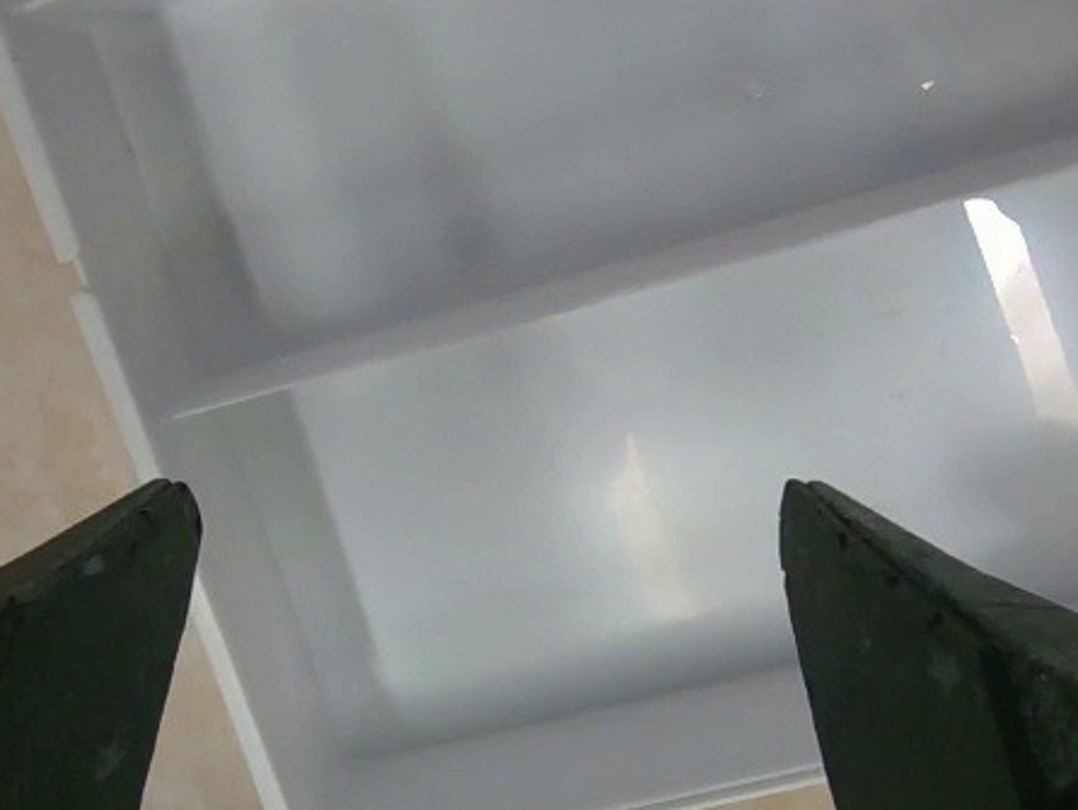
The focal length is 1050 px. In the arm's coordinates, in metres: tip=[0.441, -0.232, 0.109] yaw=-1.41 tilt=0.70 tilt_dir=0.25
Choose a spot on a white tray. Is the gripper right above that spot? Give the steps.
White tray: at (690, 146)
Where the gripper would land: (513, 392)
Error right in the image ≈ 0.036 m
Error up in the image ≈ 0.054 m
Image right, in the arm's axes = (cos(yaw), sin(yaw)) = (cos(-1.41), sin(-1.41)) = (0.160, -0.987)
Image up, in the arm's axes = (-sin(yaw), cos(yaw)) = (0.987, 0.160)
Move = error right * image right + error up * image up = 0.036 * (0.160, -0.987) + 0.054 * (0.987, 0.160) = (0.059, -0.027) m
Goal = tip + move = (0.441, -0.232) + (0.059, -0.027) = (0.500, -0.259) m
Distance to move = sqrt(0.059^2 + (-0.027)^2) = 0.065 m
Lined up (within 0.02 m)? 0.065 >= 0.02, so no
